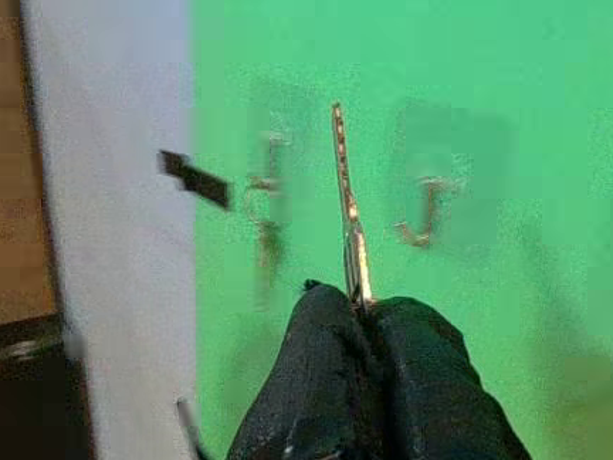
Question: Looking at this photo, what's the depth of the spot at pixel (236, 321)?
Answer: 13.5 in.

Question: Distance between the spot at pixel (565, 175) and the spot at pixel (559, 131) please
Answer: 0.5 in.

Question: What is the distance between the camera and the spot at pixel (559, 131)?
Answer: 6.3 in.

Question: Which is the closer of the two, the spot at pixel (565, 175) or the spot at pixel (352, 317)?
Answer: The spot at pixel (352, 317).

